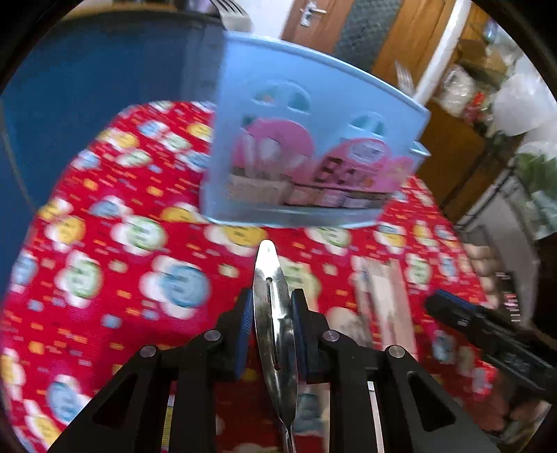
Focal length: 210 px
Tell me how far into the scene the point at (x=300, y=332) sits, measured from the camera. (in centimetres) Reply in plain English.
Depth: 8.1 centimeters.
Report the depth value at the metal spoon at (x=273, y=314). (in centimetres) Reply in plain English.
About 10.8 centimeters.
What distance is the light blue utensil box at (x=313, y=164) from the camera at? (in centimetres) Reply in plain English.
Its depth is about 13.5 centimeters.
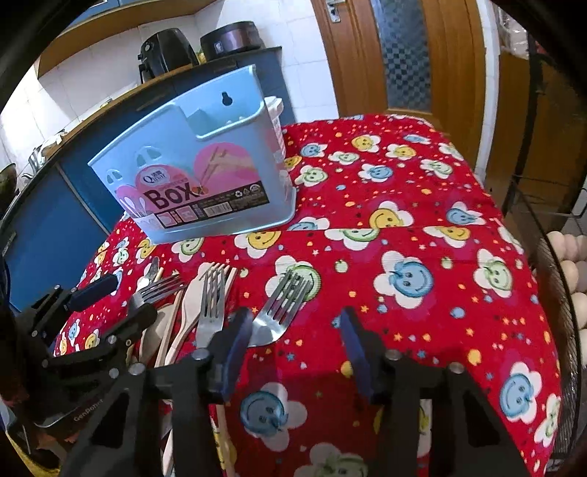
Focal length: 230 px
Tell me how far into the scene the point at (x=325, y=250) sits, measured from the camera. (in centimetres) Reply in plain English.
Depth: 15.4 centimeters.
Report the depth value at the table at (x=422, y=228). (in centimetres) Reply in plain English.
About 14.6 centimeters.
What distance is the point at (x=232, y=212) from the camera at? (in centimetres) Reply in plain English.
Its depth is about 19.8 centimeters.
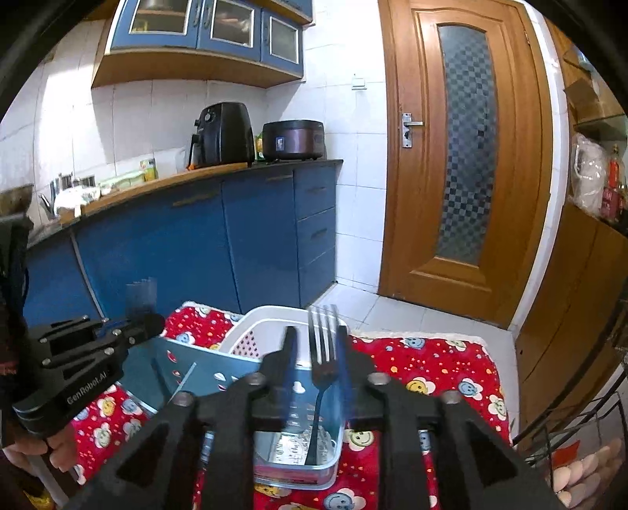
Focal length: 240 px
Tell me how far into the scene the dark metal fork at (x=323, y=353) sits, measured from the camera. (in centimetres) Reply in plain English.
Depth: 14.4 centimeters.
Report the depth value at the blue holder at (x=188, y=373). (in centimetres) Reply in plain English.
About 16.8 centimeters.
What distance is the point at (x=471, y=295) from the camera at? (in centimetres) Reply in plain English.
Its depth is about 111.1 centimeters.
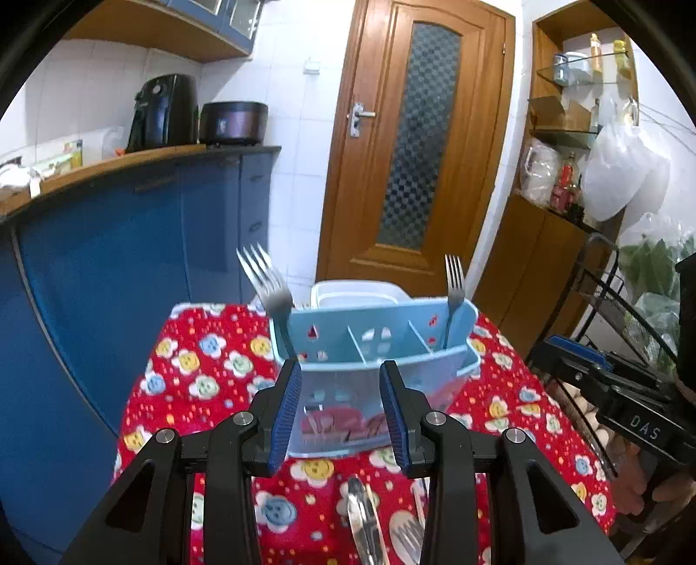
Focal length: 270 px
Tell me how far into the scene the black air fryer at (x=163, y=111) sits, measured from the camera. (in centimetres) Reply in plain English.
Depth: 54.3 centimeters.
Report the depth value at the point at (x=220, y=324). (in centimetres) Reply in plain English.
About 36.8 centimeters.
What distance is the point at (x=398, y=193) from the camera at? (in centimetres) Reply in plain English.
Its depth is about 126.0 centimeters.
